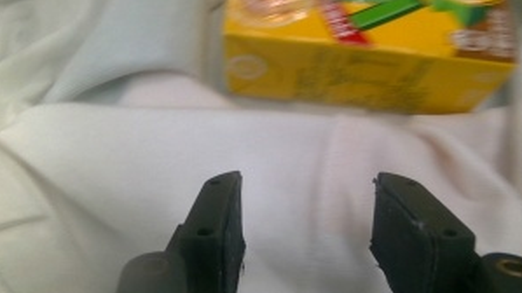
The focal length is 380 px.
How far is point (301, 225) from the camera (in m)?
0.12
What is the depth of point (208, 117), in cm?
13.2
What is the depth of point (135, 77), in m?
0.15
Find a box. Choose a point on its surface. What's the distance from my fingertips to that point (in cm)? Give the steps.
Where the fingertips would meet: at (305, 201), depth ≈ 11.2 cm
Box: at (369, 49), depth ≈ 13.2 cm
Ahead = object depth − fingertip depth = 13.2 − 11.2 = 2.0 cm
Right of the fingertips ≈ 2.4 cm
Down from the fingertips ≈ -5.2 cm
Straight-line distance = √(ahead² + right² + down²) = √(2.0² + 2.4² + (-5.2)²) = 6.1 cm
